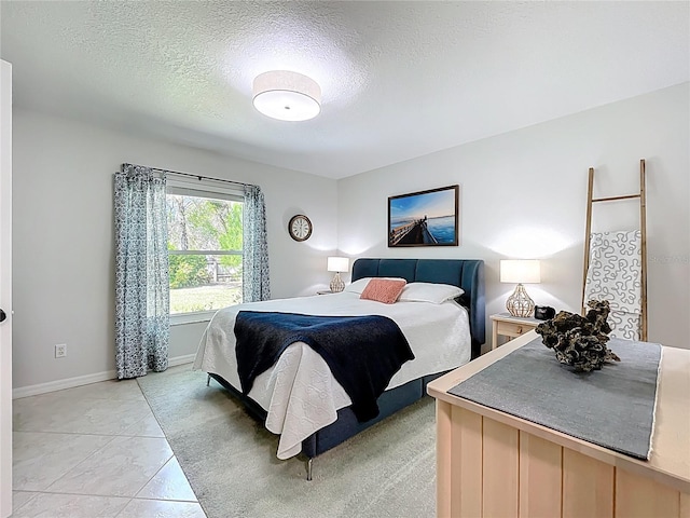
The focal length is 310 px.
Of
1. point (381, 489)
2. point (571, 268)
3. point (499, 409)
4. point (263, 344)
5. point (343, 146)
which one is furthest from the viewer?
point (343, 146)

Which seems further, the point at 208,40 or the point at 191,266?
the point at 191,266

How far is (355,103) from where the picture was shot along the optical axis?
2627mm

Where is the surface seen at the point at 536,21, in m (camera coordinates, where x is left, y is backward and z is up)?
(-1.06, -1.71, 1.32)

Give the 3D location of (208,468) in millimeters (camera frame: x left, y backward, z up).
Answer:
(793, -1795, -1219)

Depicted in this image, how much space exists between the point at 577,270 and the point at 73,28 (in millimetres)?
4079

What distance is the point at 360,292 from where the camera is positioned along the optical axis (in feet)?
12.5

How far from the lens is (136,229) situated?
3199 mm

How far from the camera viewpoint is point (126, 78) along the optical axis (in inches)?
88.4

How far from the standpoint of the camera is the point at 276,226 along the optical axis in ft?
14.6

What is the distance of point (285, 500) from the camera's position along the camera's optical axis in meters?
1.57

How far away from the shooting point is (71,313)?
9.76 feet

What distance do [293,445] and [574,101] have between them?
3.35m

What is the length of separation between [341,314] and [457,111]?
82.2 inches

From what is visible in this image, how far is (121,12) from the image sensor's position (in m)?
1.68

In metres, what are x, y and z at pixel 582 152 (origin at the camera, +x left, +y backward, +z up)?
(-2.14, -2.78, 0.95)

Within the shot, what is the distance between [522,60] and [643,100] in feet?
4.22

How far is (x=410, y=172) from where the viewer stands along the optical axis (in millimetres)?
4145

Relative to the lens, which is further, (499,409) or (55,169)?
(55,169)

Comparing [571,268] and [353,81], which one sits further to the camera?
[571,268]

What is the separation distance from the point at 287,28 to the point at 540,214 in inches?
107

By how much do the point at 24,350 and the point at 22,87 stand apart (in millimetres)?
2185

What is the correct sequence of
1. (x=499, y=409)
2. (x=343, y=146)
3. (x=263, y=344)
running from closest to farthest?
(x=499, y=409), (x=263, y=344), (x=343, y=146)
